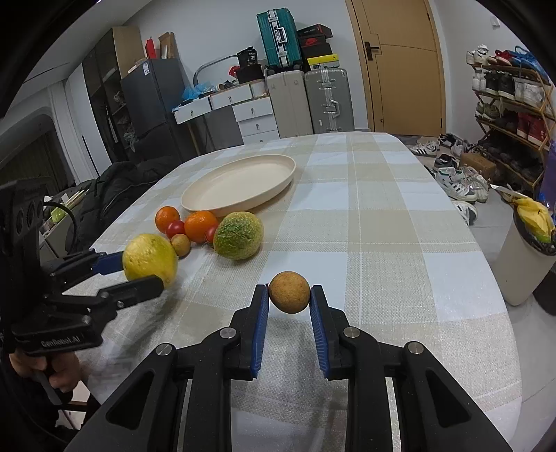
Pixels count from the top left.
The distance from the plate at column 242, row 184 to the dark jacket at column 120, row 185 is 0.797 metres.
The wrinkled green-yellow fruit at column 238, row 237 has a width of 0.045 metres.
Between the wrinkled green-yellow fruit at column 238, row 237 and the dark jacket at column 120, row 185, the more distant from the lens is the dark jacket.
